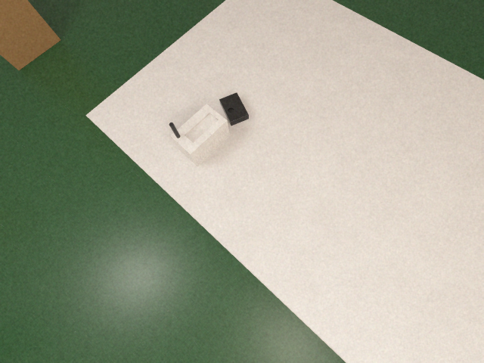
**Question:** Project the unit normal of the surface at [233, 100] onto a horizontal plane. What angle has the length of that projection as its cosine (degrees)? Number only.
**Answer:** 90

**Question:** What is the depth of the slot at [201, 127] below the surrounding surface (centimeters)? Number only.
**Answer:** 0.6

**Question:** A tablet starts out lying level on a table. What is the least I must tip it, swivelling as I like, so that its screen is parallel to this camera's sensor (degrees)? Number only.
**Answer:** 20

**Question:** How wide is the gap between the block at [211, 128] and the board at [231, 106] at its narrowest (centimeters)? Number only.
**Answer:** 2.1

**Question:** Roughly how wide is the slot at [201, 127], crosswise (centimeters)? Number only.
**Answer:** 2.9

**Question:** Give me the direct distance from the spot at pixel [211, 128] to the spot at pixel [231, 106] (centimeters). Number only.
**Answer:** 11.5

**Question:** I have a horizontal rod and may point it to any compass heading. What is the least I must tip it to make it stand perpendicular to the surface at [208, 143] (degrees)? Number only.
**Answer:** 1

